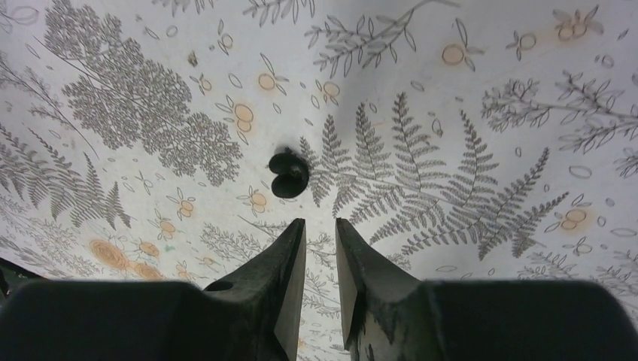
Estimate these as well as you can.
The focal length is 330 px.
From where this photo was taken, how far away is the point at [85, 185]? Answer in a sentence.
Measured from the camera, the point at [85, 185] is 25.3 centimeters away.
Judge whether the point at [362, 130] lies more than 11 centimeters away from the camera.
Yes
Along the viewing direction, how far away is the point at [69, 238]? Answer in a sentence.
The depth of the point at [69, 238] is 30.7 centimeters.
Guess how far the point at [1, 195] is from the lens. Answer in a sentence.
The point at [1, 195] has a depth from the camera of 29.4 centimeters.
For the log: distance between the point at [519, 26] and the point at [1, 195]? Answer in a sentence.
The actual distance between the point at [519, 26] and the point at [1, 195] is close to 41.3 centimeters.
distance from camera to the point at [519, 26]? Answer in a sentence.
The point at [519, 26] sits 12.5 centimeters from the camera.
